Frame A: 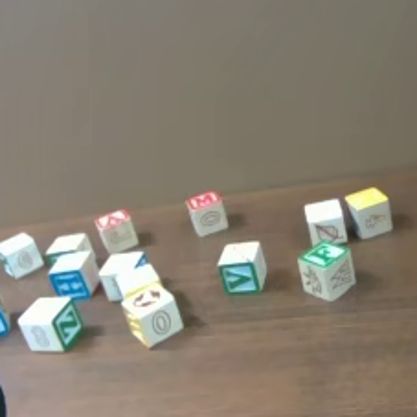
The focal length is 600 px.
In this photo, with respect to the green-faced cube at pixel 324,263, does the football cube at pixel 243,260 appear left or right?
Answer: Left
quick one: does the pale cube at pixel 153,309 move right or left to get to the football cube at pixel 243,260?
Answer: Right
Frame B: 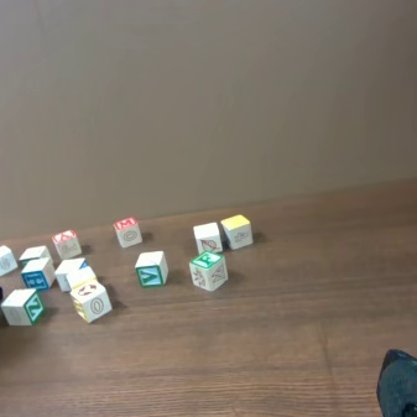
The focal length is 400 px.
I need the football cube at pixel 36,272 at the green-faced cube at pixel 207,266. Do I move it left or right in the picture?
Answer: Right
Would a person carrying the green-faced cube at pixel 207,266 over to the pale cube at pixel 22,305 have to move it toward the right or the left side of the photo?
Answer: Left
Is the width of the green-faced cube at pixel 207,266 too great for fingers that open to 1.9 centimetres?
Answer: Yes
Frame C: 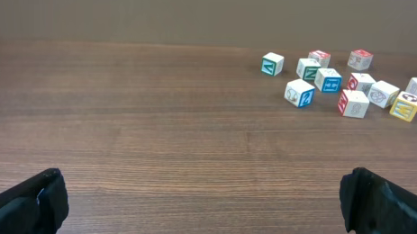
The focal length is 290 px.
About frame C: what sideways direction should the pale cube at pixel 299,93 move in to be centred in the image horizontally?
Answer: Left
